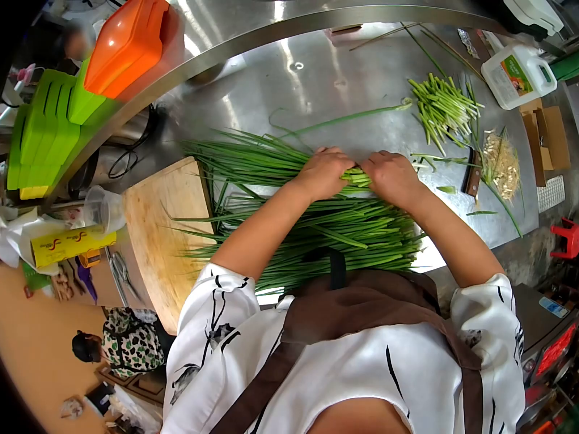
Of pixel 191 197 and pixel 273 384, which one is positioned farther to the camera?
pixel 191 197

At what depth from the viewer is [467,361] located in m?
0.139

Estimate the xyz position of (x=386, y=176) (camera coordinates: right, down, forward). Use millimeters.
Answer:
(157, -66, 336)

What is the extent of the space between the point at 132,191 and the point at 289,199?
54.2 centimetres

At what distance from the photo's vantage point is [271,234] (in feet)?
1.099

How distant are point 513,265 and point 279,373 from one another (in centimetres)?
218.9

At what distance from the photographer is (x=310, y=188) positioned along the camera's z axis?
14.39 inches

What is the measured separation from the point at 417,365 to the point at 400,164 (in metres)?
0.301

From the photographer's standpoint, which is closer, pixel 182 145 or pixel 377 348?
pixel 377 348

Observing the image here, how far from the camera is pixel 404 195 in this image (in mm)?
324

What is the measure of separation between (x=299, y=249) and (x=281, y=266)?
5.4 centimetres

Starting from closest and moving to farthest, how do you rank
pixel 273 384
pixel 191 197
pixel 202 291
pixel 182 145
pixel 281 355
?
1. pixel 273 384
2. pixel 281 355
3. pixel 202 291
4. pixel 191 197
5. pixel 182 145

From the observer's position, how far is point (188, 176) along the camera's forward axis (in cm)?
51.6

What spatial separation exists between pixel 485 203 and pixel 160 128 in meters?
0.960

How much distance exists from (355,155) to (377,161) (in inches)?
5.00

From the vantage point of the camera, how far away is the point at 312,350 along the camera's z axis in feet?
0.617

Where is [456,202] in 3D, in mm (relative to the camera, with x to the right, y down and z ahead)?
(396, -35, 425)

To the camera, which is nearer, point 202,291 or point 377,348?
point 377,348

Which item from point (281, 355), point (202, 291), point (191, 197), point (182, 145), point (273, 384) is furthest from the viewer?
point (182, 145)

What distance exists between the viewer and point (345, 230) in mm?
449

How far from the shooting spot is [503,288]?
194 mm

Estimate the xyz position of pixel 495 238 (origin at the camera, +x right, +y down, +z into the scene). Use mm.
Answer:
(563, 59, 417)

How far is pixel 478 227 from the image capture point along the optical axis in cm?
42.3
